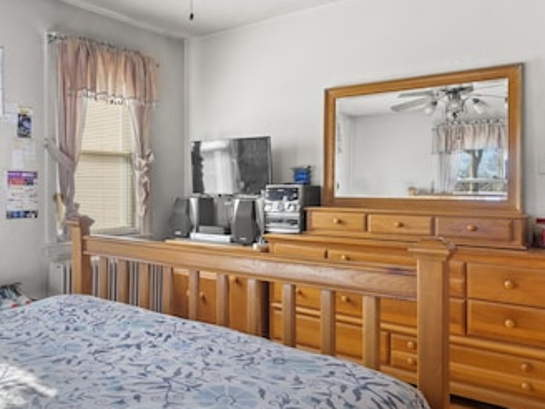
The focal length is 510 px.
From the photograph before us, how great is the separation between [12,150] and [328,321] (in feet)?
7.32

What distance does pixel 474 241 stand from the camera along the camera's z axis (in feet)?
10.1

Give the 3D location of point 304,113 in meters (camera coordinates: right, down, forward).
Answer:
(0.21, -0.68, 3.88)

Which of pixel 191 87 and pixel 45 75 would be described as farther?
pixel 191 87

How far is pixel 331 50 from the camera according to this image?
3.74m

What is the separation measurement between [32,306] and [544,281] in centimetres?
240

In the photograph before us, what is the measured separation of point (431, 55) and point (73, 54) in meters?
2.31

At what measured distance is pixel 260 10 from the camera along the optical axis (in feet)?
12.3

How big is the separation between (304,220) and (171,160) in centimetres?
133

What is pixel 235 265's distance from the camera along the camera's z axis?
6.14 feet

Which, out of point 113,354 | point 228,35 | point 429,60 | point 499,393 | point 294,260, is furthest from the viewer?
point 228,35

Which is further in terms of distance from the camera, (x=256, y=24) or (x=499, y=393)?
(x=256, y=24)

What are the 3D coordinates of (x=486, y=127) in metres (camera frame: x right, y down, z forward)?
(1.20, -0.46, 3.27)

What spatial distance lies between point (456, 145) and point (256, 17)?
170 centimetres

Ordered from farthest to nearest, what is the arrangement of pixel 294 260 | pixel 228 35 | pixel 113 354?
pixel 228 35
pixel 294 260
pixel 113 354

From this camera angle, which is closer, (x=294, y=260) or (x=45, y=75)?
(x=294, y=260)

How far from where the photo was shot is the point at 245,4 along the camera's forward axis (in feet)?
11.7

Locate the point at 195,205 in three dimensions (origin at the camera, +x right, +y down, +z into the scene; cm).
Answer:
(-63, 0, 396)

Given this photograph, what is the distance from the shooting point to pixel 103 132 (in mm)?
3607

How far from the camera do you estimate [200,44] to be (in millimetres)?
4309

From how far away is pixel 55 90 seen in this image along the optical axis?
311cm

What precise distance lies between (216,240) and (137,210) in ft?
2.21

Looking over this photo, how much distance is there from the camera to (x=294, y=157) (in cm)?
393
